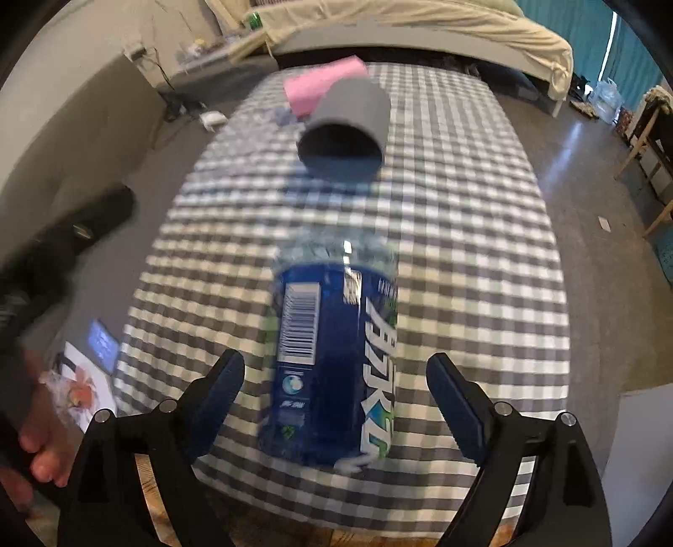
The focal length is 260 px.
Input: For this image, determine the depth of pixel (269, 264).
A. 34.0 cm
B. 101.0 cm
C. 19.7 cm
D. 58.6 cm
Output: C
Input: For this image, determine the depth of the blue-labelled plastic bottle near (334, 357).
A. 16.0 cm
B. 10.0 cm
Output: B
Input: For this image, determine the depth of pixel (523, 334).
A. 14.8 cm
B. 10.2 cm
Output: A
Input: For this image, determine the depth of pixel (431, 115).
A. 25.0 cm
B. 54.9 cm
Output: A
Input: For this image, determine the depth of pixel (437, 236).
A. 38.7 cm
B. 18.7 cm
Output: B
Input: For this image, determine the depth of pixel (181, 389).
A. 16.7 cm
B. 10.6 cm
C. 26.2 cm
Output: A
